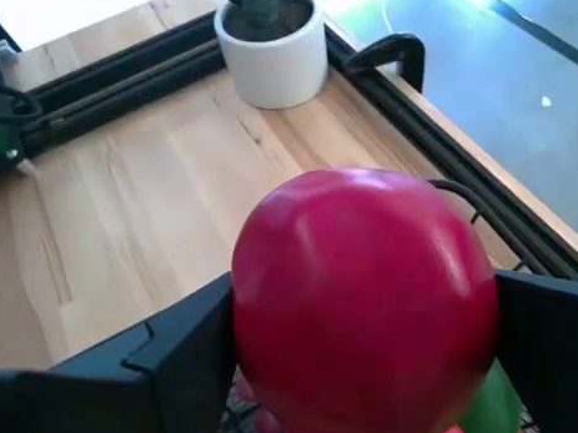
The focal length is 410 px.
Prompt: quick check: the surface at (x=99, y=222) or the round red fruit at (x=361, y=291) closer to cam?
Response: round red fruit at (x=361, y=291)

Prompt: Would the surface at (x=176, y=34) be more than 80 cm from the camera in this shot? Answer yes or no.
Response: No.

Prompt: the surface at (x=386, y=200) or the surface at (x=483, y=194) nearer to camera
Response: surface at (x=386, y=200)

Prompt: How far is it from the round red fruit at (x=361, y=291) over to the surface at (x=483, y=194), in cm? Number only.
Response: 27.4

